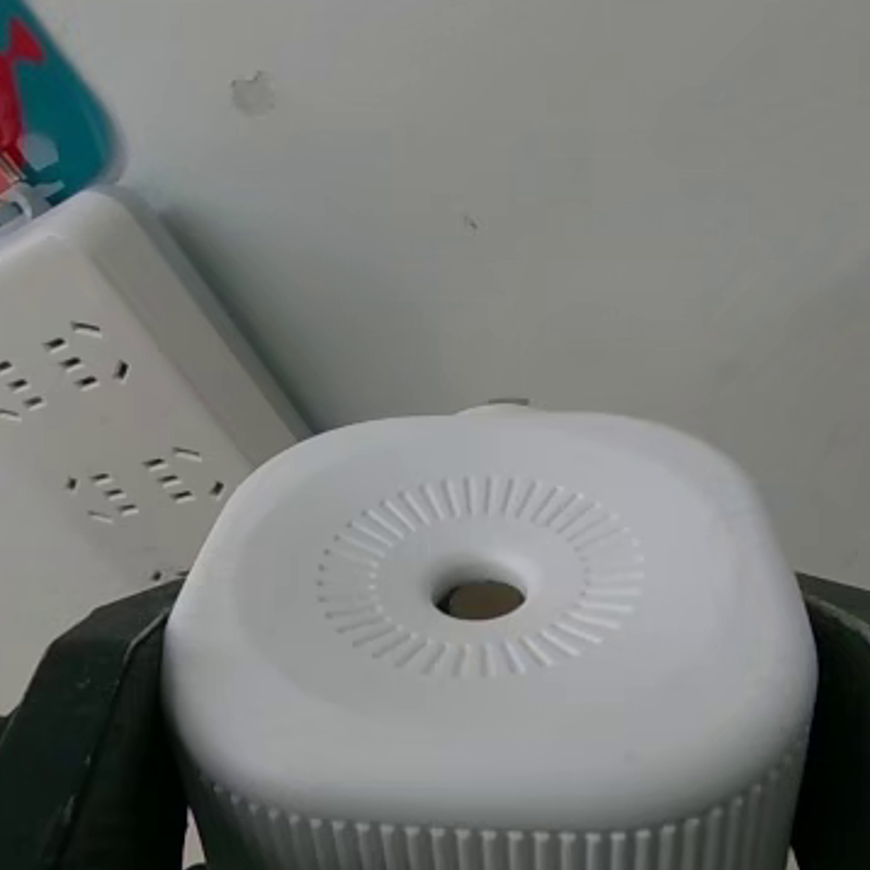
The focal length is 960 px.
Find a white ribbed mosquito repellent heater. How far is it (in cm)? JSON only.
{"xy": [492, 671], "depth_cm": 7.7}
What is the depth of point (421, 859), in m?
0.069
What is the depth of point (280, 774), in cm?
7.1
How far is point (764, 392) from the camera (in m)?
0.218
